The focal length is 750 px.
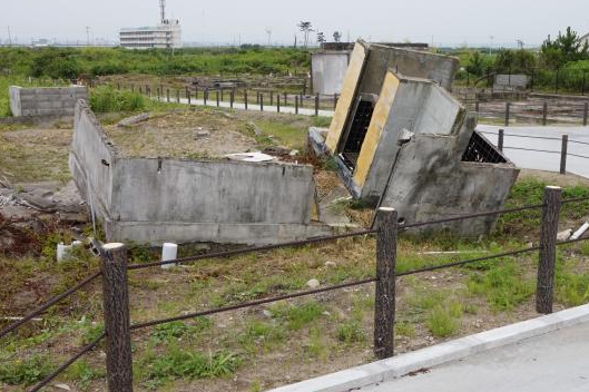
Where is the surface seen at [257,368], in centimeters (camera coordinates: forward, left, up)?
(575, 28, -133)

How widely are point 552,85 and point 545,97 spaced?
7.89 metres

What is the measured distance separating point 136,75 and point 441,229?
53614 millimetres

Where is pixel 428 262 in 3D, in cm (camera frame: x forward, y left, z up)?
(890, -161, -80)

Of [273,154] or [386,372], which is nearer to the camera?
[386,372]

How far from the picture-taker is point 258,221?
10.3 metres

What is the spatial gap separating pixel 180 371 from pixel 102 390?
1.87ft

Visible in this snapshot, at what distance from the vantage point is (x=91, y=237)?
10.7m

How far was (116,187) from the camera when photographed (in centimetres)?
962

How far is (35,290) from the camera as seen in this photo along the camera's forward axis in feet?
26.9

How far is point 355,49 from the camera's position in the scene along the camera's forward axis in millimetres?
14629

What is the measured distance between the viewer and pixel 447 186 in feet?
36.1

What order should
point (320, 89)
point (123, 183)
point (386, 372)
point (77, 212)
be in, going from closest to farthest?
point (386, 372) → point (123, 183) → point (77, 212) → point (320, 89)

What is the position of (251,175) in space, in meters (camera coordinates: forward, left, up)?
(10.15, 0.58, 0.28)

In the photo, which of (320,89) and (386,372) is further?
(320,89)

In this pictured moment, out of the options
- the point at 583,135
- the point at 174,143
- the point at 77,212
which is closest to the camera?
the point at 77,212

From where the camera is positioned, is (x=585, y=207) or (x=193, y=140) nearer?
(x=585, y=207)

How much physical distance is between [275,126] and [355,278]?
17.1 metres

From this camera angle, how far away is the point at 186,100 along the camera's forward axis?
3813cm

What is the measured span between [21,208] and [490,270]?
24.4 feet

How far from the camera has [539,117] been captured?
1117 inches

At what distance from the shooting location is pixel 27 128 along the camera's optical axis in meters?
24.9

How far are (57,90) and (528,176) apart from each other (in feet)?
58.6
